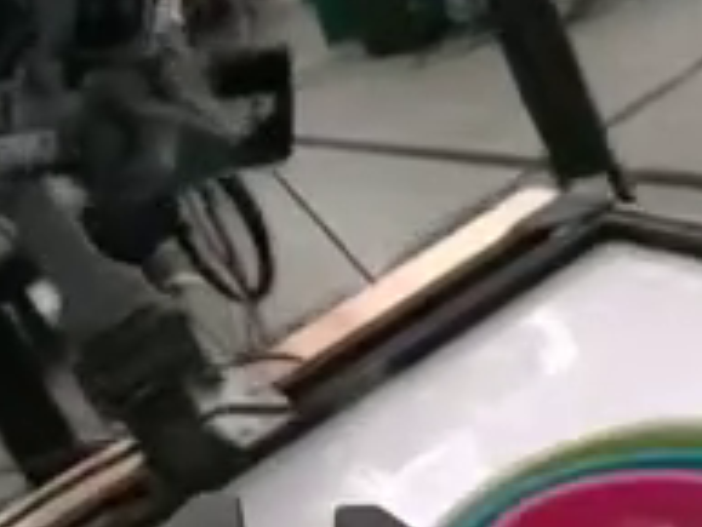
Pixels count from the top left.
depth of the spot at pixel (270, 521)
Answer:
0.816 m
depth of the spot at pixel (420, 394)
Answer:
0.892 m
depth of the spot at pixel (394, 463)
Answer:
0.817 m
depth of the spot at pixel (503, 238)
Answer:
1.049 m
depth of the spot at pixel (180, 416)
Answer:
0.832 m
